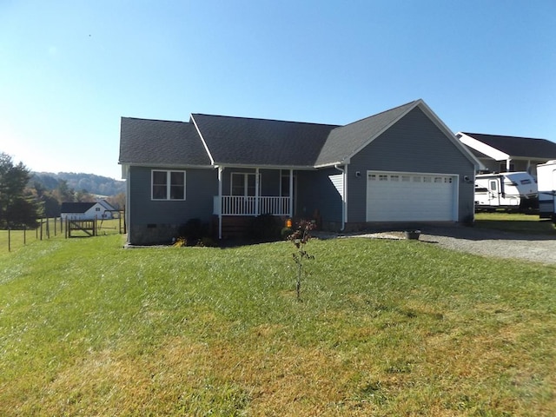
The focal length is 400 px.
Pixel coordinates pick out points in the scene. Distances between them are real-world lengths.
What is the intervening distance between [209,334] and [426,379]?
2.75m

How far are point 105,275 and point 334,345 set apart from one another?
639cm

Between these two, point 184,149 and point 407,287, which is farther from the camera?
point 184,149

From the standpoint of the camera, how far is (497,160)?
30.7 m

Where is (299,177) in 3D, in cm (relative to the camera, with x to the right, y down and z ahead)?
(100, -145, 1903)

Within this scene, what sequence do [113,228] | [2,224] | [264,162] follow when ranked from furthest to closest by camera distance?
[2,224]
[113,228]
[264,162]

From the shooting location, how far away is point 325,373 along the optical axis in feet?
13.9

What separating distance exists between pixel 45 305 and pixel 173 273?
2.41 m

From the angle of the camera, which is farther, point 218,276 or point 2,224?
point 2,224

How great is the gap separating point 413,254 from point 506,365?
524cm

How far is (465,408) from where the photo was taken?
11.4 ft

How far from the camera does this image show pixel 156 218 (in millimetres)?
16469

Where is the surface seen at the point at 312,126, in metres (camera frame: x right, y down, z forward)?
(1.84, -4.40, 21.66)

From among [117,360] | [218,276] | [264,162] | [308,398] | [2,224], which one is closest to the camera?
[308,398]

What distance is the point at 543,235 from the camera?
1443 centimetres

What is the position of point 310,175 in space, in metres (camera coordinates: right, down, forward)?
(1.48, -1.51, 18.31)

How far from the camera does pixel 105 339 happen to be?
5586 millimetres

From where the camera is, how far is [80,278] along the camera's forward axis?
9461 millimetres

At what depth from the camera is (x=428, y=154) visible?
54.3ft

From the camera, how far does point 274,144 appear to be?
740 inches

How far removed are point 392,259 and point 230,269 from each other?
3.49 meters

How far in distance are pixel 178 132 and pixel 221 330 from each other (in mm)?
15532
